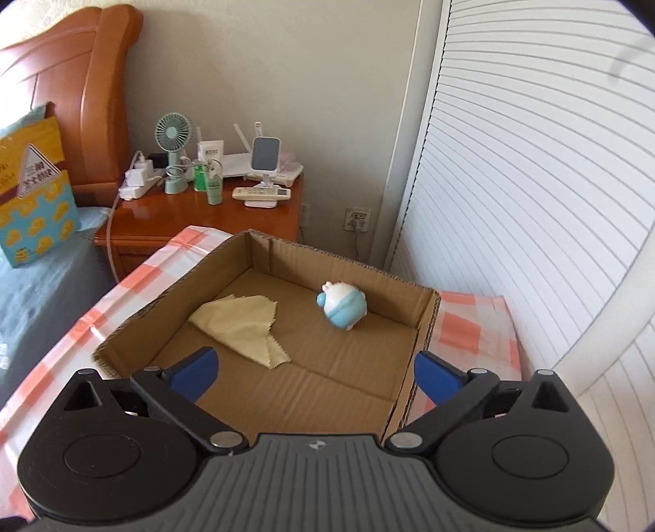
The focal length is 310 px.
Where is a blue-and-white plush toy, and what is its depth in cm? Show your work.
Location: (342, 302)
Endpoints: (324, 284), (359, 319)
Apparent size = sqrt((359 - 324)**2 + (319 - 284)**2) = 49 px
True size ~ 5.4 cm
Distance from the camera = focal length * true size / apparent size = 310 * 5.4 / 49 = 34.2 cm
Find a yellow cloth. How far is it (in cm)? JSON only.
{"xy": [237, 322], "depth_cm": 31.0}
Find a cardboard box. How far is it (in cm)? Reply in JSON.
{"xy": [344, 381], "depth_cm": 28.7}
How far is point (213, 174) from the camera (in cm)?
62.2
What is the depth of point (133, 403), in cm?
8.1
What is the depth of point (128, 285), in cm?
37.1
